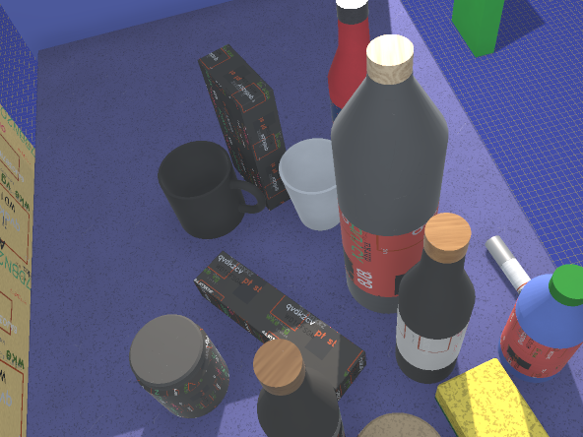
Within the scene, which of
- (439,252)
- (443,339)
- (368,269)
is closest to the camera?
(439,252)

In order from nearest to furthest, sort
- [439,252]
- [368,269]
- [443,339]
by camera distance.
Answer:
[439,252] < [443,339] < [368,269]

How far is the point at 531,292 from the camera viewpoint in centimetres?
46.4

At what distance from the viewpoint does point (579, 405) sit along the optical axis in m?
0.520

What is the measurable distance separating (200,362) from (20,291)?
532mm

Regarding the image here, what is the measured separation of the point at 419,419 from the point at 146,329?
0.248 metres

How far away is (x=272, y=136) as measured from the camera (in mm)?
598

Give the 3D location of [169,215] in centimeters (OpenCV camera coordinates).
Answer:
(-15.1, -0.4, 70.6)

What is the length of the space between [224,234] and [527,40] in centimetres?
175.4

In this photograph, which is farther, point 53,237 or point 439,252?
point 53,237

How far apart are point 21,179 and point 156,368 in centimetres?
66.8

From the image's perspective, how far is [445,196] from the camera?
667mm

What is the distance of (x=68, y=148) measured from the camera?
0.794 meters

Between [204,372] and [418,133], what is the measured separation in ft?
0.912

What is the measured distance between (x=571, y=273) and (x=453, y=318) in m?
0.098

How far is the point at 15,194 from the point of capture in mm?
975

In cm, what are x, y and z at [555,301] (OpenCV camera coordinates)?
(20.7, 6.5, 44.0)

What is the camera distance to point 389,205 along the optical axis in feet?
1.414

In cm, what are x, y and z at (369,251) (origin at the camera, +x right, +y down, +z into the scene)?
(6.9, 2.9, 49.7)

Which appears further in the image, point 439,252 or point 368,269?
point 368,269

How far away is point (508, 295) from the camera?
1.930 ft

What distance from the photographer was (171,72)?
2.804 ft
